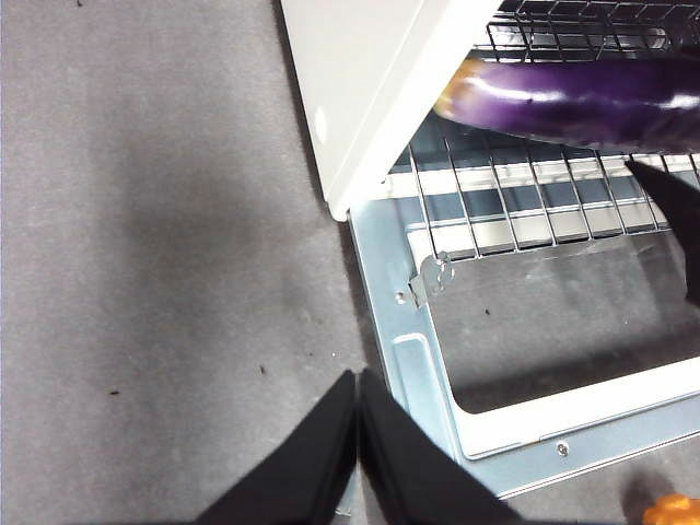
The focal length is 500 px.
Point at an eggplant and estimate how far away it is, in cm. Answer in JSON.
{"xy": [630, 106], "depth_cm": 26.4}
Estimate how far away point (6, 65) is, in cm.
29.6
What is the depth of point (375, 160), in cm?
23.3
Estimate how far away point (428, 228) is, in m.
0.288
